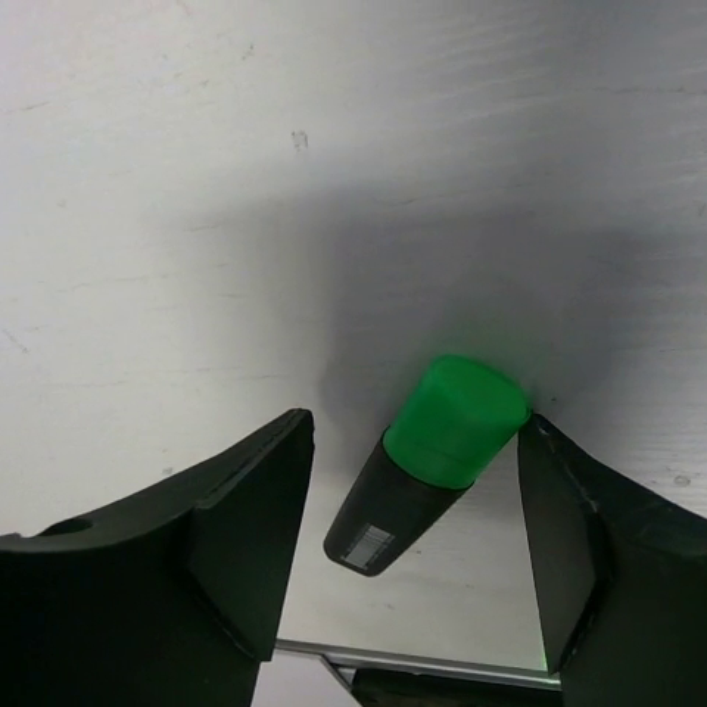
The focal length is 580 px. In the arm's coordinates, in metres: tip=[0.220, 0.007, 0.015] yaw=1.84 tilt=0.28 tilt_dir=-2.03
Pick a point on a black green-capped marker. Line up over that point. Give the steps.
Black green-capped marker: pixel (466, 408)
Spot straight below the gripper: (412, 424)
Error right in the picture ≈ 0.014 m
Error up in the picture ≈ 0.015 m
Picture right, in the arm's axes = (cos(yaw), sin(yaw)) = (cos(1.84), sin(1.84)) = (-0.266, 0.964)
Picture up, in the arm's axes = (-sin(yaw), cos(yaw)) = (-0.964, -0.266)
Move = error right × picture right + error up × picture up = 0.014 × (-0.266, 0.964) + 0.015 × (-0.964, -0.266) = (-0.018, 0.010) m
Target = tip + move = (0.220, 0.007) + (-0.018, 0.010) = (0.202, 0.017) m
Length of the move = √((-0.018)² + 0.010²) = 0.021 m
Lined up before moving (within 0.02 m)? 0.021 ≥ 0.02, so no
